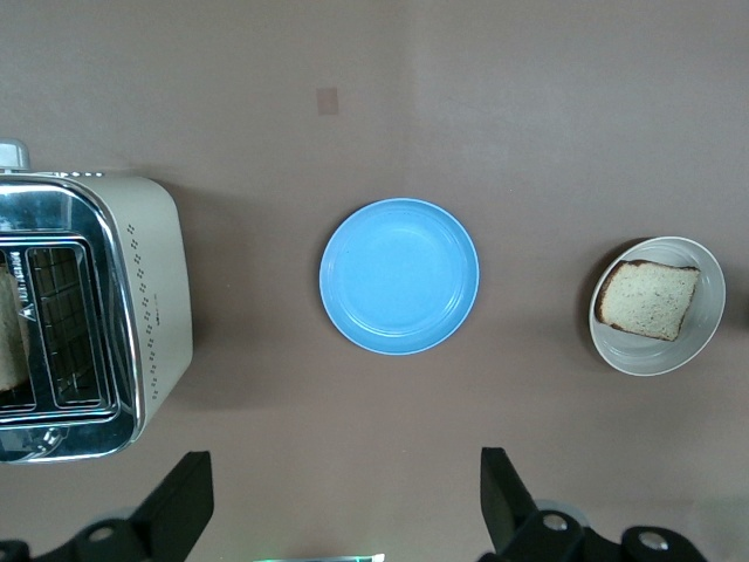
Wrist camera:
Operator: Toward which side of the frame must the toaster be moved to get to the blue plate seen at (399,269)? Say left or right.
Robot: right
Operator: Taking the blue plate seen at (399,269) as the reference, is the toaster closer or farther from the camera's point of view?
Robot: closer
Operator: Which vertical image direction gets the gripper out of the way of the toaster?
Robot: down
